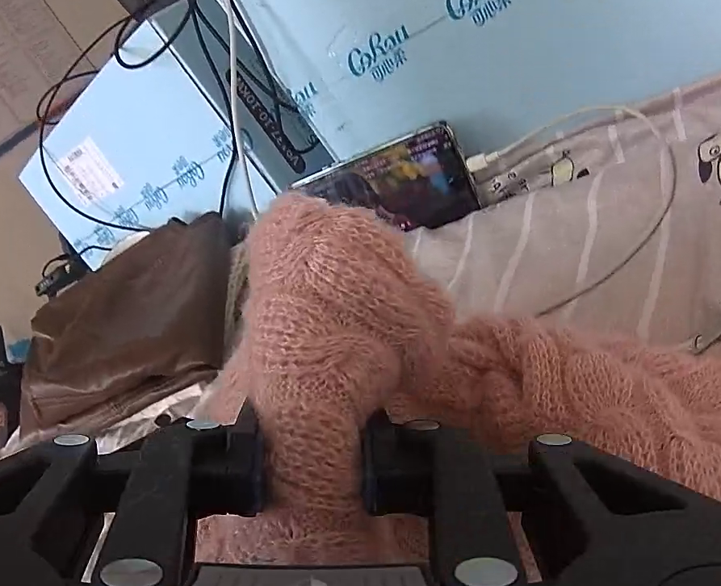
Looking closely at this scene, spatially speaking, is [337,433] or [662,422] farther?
[662,422]

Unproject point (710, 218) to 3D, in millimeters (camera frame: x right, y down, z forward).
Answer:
(170, -33, 255)

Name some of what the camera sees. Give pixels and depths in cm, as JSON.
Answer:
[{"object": "sweater", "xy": [327, 315], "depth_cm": 11.6}]

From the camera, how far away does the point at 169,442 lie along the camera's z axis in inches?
3.55

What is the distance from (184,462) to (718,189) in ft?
0.926

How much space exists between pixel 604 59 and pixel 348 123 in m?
0.198

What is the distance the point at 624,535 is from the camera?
6.4 centimetres

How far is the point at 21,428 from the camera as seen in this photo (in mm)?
507

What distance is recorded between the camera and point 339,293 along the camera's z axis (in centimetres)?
11.7

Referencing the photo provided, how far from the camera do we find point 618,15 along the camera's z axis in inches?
13.52

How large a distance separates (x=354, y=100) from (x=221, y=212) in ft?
0.694

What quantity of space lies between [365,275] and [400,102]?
1.112 feet

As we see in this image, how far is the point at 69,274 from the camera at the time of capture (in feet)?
2.867

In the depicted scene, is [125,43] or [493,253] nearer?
[493,253]

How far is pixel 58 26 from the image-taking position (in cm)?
225.8

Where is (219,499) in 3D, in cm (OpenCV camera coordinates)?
(-2.2, 3.4, 9.2)

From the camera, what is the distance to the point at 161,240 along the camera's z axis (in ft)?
1.958

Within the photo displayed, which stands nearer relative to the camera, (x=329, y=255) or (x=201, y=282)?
(x=329, y=255)
